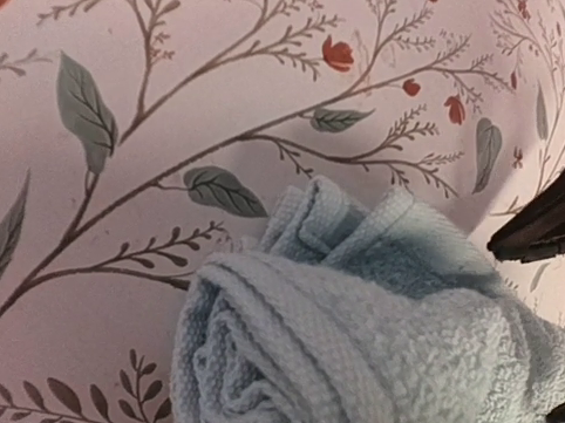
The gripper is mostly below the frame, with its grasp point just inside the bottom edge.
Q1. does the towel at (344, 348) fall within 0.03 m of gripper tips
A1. no

